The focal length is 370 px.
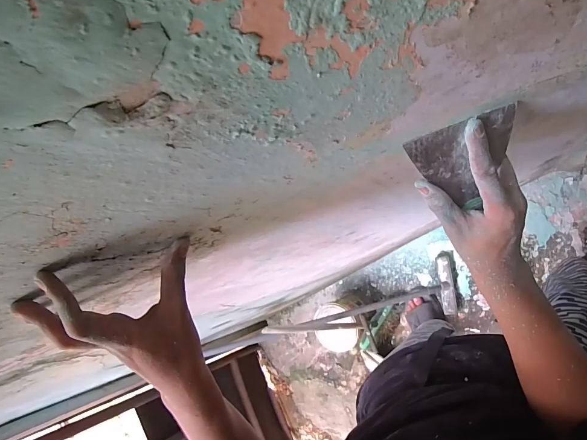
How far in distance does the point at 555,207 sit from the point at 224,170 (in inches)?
48.49

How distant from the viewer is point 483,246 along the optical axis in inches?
11.11

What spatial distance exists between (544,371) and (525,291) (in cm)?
8.8

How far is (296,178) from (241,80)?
124 mm

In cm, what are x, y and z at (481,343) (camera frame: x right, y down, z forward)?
(25.1, 17.1, 44.0)

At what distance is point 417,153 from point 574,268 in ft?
2.13

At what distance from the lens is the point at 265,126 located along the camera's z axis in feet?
0.54

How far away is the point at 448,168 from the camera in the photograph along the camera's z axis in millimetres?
279

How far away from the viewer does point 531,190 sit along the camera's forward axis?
3.531ft

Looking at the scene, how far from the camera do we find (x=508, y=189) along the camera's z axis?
0.27 metres

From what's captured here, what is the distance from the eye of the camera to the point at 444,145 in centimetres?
26.2

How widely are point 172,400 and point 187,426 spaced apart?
0.04m

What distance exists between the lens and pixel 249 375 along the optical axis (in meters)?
1.82

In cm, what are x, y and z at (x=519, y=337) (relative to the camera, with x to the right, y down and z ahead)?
(21.0, 11.3, 29.2)

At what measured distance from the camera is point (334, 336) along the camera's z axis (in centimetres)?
137.3

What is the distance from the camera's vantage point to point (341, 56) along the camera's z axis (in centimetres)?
13.4

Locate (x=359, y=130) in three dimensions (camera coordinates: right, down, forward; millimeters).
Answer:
(37, -52, 210)
